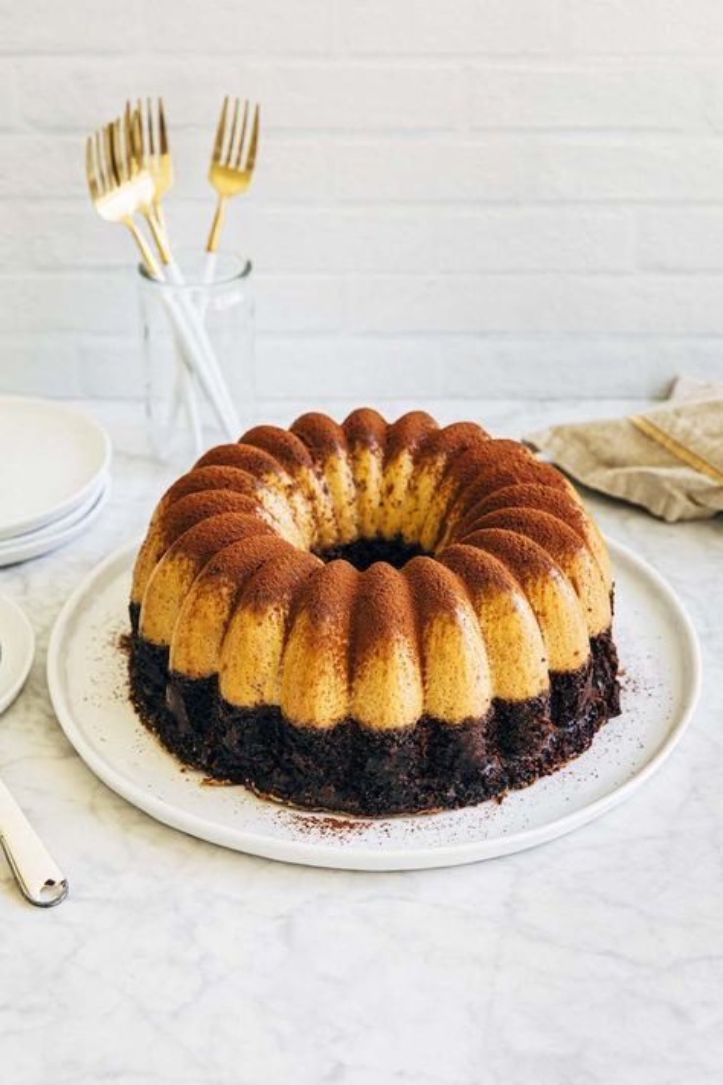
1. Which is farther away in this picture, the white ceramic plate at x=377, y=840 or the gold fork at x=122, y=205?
The gold fork
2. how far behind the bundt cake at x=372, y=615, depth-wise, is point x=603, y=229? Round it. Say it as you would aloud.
Thirty-eight centimetres
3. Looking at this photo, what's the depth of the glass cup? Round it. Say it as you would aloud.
One hundred thirty-two centimetres
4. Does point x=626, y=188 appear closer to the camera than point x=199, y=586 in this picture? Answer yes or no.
No
